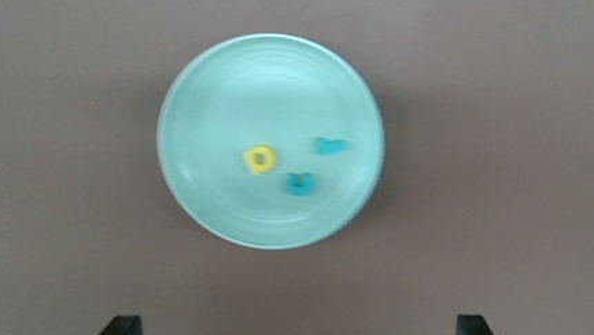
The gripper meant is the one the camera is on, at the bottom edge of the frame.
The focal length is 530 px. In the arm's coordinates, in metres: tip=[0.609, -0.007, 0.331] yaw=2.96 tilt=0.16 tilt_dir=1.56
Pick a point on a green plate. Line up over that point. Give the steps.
Green plate: at (280, 92)
Going straight down, the gripper lands at: (313, 106)
Offset right in the picture ≈ -0.029 m
Offset up in the picture ≈ 0.013 m
Picture right, in the arm's axes = (cos(yaw), sin(yaw)) = (cos(2.96), sin(2.96)) = (-0.984, 0.181)
Picture up, in the arm's axes = (-sin(yaw), cos(yaw)) = (-0.181, -0.984)
Move = offset right × picture right + offset up × picture up = -0.029 × (-0.984, 0.181) + 0.013 × (-0.181, -0.984) = (0.026, -0.018) m
New position = tip + move = (0.609, -0.007) + (0.026, -0.018) = (0.635, -0.025) m
Distance to move = √(0.026² + (-0.018)²) = 0.032 m
Lined up to begin with (within 0.02 m)? 0.032 ≥ 0.02, so no
